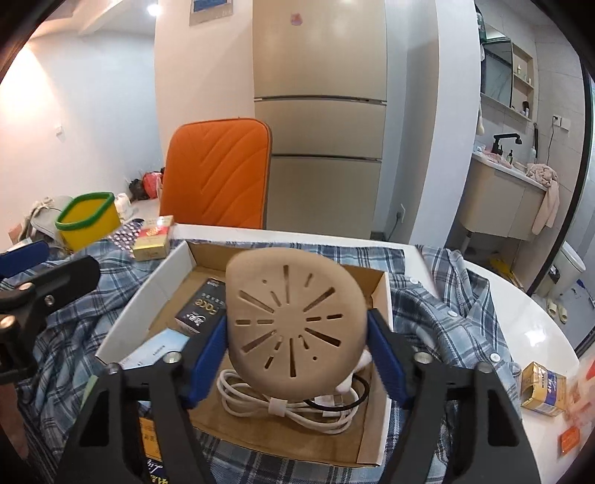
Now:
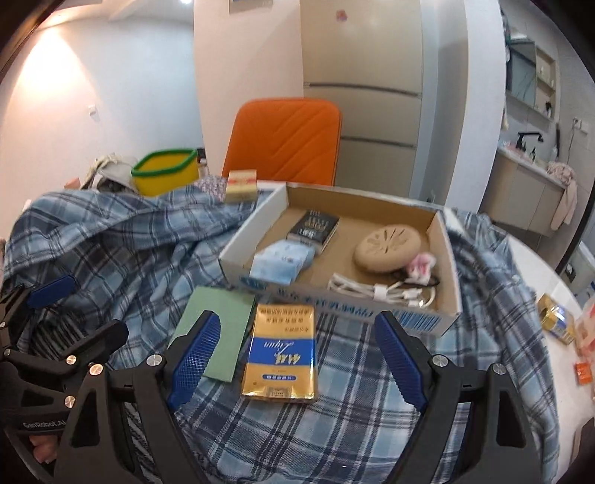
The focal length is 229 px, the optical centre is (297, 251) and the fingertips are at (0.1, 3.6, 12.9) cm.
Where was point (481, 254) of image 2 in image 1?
[446, 336]
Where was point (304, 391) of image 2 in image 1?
out of view
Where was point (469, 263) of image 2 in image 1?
[427, 348]
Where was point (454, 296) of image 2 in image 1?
[379, 436]
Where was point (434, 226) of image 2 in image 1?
[380, 292]
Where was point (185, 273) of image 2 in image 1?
[83, 359]
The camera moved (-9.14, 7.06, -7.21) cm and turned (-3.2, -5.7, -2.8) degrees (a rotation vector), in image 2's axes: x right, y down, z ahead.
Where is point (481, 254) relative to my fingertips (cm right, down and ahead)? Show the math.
Same point in image 1: (446, 336)
Lens distortion: too large to triangulate
Depth by eye ≈ 22.0 cm
Right of the camera ≈ 23.3 cm
Down from the camera ≈ 0.4 cm
Offset = (right, down, depth) - fingertips = (23.3, 0.4, 22.0) - (0.1, 3.6, 12.9) = (23.2, -3.2, 9.1) cm
Between the fingers? no
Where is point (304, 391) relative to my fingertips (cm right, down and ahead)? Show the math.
Same point in image 1: out of view, so can't triangulate
Depth by eye ≈ 14.2 cm
Right of the camera ≈ 0.5 cm
Down from the camera ≈ 10.0 cm
Offset = (right, down, depth) - fingertips = (0.5, 10.0, 14.2) - (0.1, 3.6, 12.9) = (0.4, 6.4, 1.3) cm
Between the fingers? no
